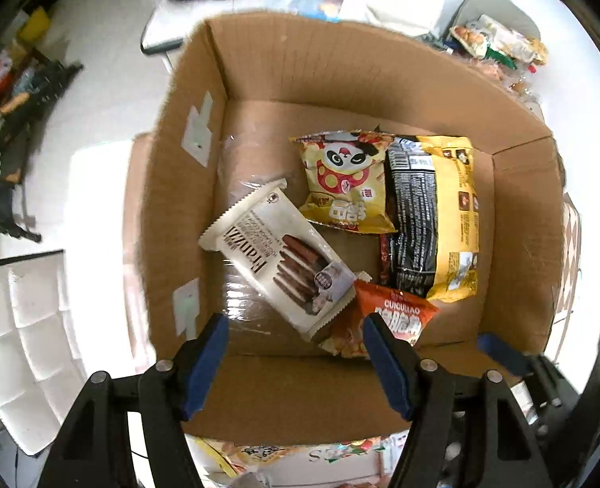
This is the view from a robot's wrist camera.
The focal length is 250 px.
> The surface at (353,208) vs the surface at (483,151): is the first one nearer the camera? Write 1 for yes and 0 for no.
1
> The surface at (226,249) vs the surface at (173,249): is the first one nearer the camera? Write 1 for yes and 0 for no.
0
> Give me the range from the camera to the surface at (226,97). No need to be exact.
around 186 mm
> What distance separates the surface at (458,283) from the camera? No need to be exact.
around 179 mm
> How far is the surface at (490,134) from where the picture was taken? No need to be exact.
around 189 mm
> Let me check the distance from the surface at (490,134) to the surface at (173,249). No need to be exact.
around 316 mm
